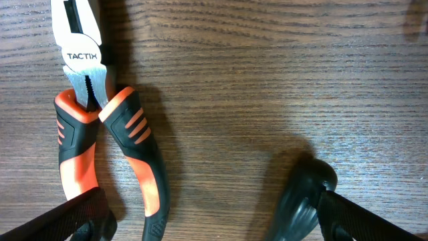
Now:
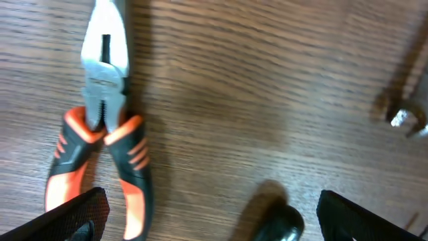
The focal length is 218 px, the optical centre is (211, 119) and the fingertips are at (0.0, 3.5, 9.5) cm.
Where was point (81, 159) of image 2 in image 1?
[84, 142]
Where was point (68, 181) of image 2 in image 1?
[77, 166]
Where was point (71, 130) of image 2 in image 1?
[65, 114]
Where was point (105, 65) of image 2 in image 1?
[78, 36]
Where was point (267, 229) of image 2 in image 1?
[294, 189]
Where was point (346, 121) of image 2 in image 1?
[372, 45]
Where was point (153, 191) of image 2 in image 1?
[164, 165]
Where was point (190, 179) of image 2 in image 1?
[201, 148]
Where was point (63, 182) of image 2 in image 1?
[73, 168]
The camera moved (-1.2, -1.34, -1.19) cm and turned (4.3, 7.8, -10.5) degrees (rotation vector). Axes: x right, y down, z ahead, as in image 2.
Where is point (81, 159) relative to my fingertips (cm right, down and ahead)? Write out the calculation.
Same point in image 1: (84, 142)
Lens distortion: small
Corrected for the turn = (84, 142) rotated by (-4.3, -7.8, 10.5) degrees = (36, 133)
Disparity in x = 36 - 81 = -45 px
Pixels from centre = 36 - 211 = -175 px
Depth = (focal length · move right - pixels from centre · move ahead) / disparity = (218 · (-1.2) - (-175) · (-1.19)) / (-45) = (-261.6 - 208.25) / (-45) = -469.85 / (-45) = 10.4 cm
Right of the camera = (x - centre x) · depth / focal length = (81 - 211) · 10.4 / 218 = -6.2 cm
Down from the camera = (y - centre y) · depth / focal length = (159 - 119) · 10.4 / 218 = 1.9 cm
Offset = (right, down, depth) - fingertips = (-6.2, 1.9, 10.4) - (0.0, 3.5, 9.5) = (-6.2, -1.6, 0.9) cm
Between the fingers? no
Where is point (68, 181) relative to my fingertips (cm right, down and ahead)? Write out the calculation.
Same point in image 1: (77, 166)
Lens distortion: small
Corrected for the turn = (77, 166) rotated by (-4.3, -7.8, 10.5) degrees = (20, 158)
Disparity in x = 20 - 68 = -48 px
Pixels from centre = 20 - 211 = -191 px
Depth = (focal length · move right - pixels from centre · move ahead) / disparity = (218 · (-1.2) - (-191) · (-1.19)) / (-48) = (-261.6 - 227.29) / (-48) = -488.89 / (-48) = 10.2 cm
Right of the camera = (x - centre x) · depth / focal length = (68 - 211) · 10.2 / 218 = -6.7 cm
Down from the camera = (y - centre y) · depth / focal length = (181 - 119) · 10.2 / 218 = 2.9 cm
Offset = (right, down, depth) - fingertips = (-6.7, 2.9, 10.2) - (0.0, 3.5, 9.5) = (-6.7, -0.6, 0.7) cm
Between the fingers? no
